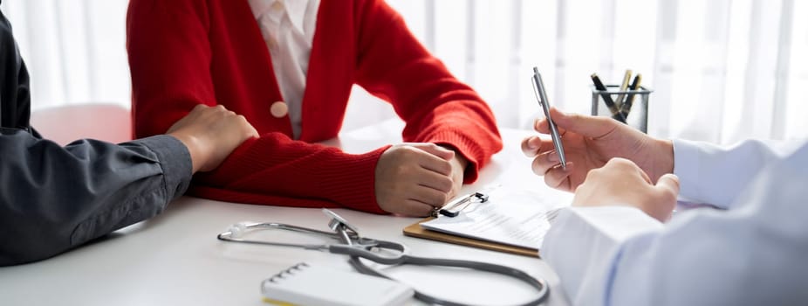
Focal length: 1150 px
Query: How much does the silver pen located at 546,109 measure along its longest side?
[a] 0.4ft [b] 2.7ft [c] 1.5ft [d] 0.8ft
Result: [a] 0.4ft
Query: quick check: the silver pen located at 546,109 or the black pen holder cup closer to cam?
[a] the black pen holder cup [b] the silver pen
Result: [b] the silver pen
